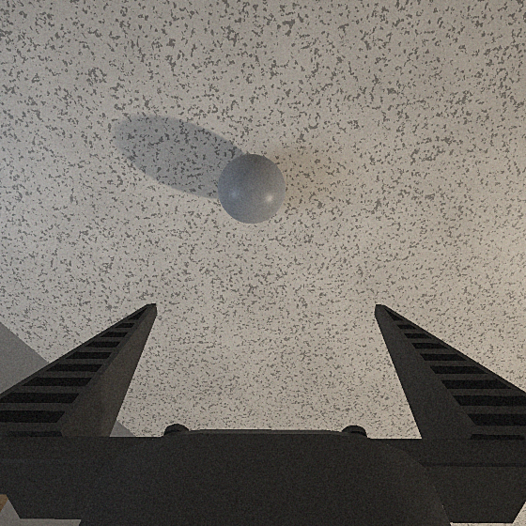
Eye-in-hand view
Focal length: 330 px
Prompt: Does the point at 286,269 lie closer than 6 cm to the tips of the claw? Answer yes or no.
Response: No

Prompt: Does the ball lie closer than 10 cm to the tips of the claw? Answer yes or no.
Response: Yes

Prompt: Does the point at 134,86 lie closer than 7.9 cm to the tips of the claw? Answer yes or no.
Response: No

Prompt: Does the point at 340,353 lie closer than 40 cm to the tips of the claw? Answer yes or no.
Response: Yes

